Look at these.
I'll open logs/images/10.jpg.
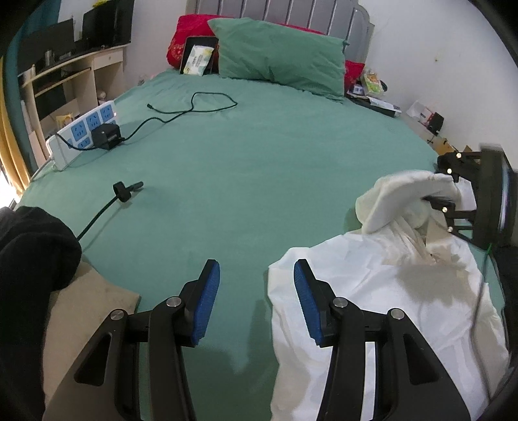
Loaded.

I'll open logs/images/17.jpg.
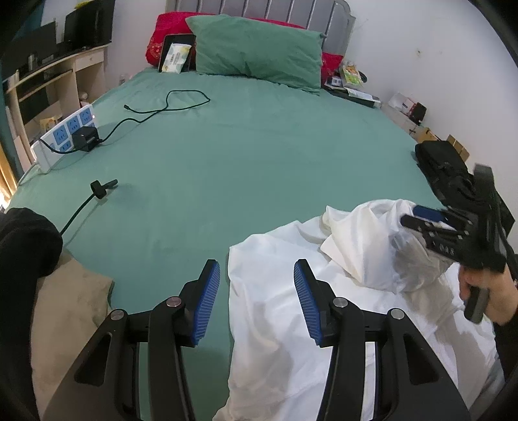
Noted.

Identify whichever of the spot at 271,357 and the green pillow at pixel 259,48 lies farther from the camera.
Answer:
The green pillow at pixel 259,48 sits farther back.
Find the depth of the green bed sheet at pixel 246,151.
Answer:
About 13.6 in from the camera.
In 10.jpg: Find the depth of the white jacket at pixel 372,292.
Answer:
Depth: 7.0 in.
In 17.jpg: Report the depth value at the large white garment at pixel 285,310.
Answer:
I'd say 6.6 in.
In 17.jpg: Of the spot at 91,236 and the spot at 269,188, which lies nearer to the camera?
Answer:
The nearer one is the spot at 91,236.
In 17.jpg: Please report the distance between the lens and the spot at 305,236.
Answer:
About 9.0 in from the camera.
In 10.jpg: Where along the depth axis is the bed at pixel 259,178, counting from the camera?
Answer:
Estimated at 11.4 in.
